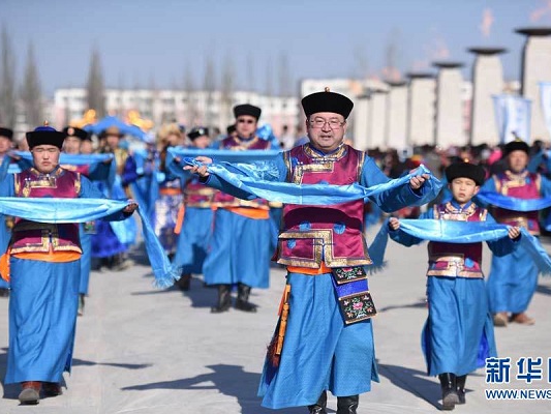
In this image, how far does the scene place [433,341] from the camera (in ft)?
25.9

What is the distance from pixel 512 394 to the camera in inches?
319

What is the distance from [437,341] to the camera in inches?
309

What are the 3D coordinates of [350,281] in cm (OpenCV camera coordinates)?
(44, 43, 681)

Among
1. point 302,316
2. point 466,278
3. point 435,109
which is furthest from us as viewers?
point 435,109

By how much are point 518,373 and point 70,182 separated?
358 centimetres

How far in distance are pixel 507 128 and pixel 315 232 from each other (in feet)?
47.0

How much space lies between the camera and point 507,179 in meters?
11.1

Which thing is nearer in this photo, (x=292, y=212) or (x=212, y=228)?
(x=292, y=212)

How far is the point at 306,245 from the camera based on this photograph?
22.4ft

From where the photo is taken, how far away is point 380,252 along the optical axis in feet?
26.6

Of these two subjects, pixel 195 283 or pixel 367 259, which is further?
pixel 195 283

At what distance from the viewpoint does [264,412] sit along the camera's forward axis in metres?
7.40

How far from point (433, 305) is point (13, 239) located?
9.43 feet

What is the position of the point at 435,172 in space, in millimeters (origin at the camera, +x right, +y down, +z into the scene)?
(3038, -657, 22340)

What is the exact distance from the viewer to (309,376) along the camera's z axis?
262 inches

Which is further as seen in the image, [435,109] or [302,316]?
[435,109]

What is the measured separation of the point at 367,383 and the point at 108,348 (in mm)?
3539

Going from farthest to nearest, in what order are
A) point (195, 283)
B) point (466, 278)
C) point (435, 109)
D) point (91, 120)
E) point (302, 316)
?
point (435, 109) → point (91, 120) → point (195, 283) → point (466, 278) → point (302, 316)

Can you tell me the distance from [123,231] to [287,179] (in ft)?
13.1

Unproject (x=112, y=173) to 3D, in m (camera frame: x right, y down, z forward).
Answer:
(-1.58, -0.32, 11.39)

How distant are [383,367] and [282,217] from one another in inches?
95.0

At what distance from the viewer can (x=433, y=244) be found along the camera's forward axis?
821cm
